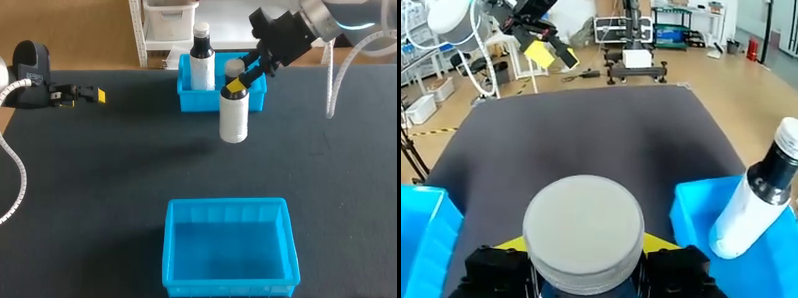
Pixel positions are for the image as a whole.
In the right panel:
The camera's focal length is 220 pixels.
The distance between the lens and the surface at column 459, row 46 is 0.40 m.
Measured point to point, the surface at column 767, row 45 and the surface at column 628, row 63 are 2.83 m apart.
The distance from the camera to the surface at column 730, row 85 is 2.33 m.
For the surface at column 628, row 63 versus the surface at column 767, row 45, the deeper object is the surface at column 767, row 45.
